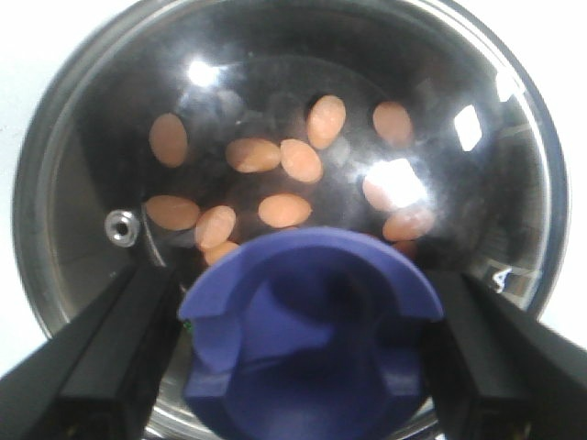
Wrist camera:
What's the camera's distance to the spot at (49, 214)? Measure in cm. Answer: 14.1 cm from the camera.
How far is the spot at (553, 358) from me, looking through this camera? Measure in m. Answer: Roughly 0.075 m from the viewpoint.
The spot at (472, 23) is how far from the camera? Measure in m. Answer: The camera is 0.175 m from the spot at (472, 23).
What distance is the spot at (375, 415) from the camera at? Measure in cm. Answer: It's roughly 9.3 cm from the lens.
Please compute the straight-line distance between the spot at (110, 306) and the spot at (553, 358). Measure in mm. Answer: My estimate is 81 mm.
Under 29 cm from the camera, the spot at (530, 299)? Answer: yes
